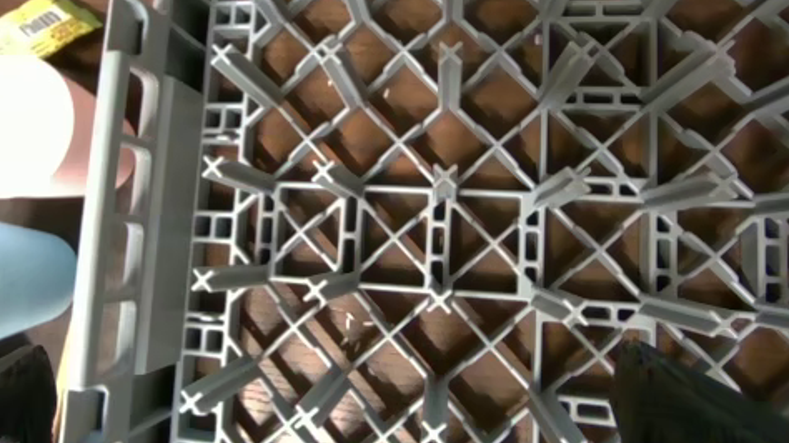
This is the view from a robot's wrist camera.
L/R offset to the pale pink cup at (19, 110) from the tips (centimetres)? left 16.8
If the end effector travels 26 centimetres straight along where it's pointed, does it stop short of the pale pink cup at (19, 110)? no
